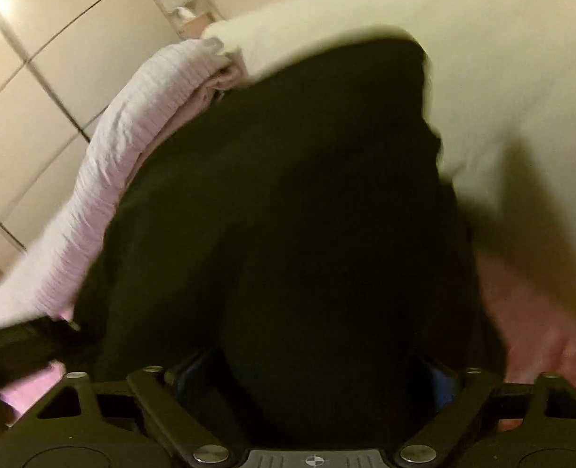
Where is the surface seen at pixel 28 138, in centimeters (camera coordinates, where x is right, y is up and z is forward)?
(-159.4, 62.2, 167.2)

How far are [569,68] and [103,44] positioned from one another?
2167 millimetres

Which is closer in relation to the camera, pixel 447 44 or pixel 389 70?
pixel 389 70

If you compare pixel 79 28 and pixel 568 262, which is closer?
pixel 568 262

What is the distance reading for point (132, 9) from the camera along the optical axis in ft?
5.184

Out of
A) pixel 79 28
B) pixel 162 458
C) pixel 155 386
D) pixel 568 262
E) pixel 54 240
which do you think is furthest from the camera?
pixel 79 28

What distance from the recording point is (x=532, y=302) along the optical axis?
280mm

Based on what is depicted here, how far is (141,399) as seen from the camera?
0.242ft

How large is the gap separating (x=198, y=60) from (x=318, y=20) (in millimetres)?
346

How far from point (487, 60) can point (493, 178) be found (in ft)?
0.355

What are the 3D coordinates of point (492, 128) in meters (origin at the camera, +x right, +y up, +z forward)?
(0.173, 0.095, 0.258)

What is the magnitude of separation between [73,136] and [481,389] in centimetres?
230.1

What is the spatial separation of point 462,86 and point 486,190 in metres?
0.100

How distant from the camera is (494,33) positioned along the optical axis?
228 mm

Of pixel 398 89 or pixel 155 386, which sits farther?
pixel 398 89

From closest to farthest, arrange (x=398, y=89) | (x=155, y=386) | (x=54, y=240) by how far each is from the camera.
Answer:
1. (x=155, y=386)
2. (x=398, y=89)
3. (x=54, y=240)

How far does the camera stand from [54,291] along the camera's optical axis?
0.807 m

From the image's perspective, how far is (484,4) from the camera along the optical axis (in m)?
0.232

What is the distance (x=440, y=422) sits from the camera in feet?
0.201

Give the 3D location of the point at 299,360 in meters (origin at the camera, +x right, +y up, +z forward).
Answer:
(0.004, -0.047, 0.126)

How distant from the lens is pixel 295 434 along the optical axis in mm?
119

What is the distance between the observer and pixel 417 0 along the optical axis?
0.300 meters

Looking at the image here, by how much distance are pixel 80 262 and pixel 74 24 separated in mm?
1605
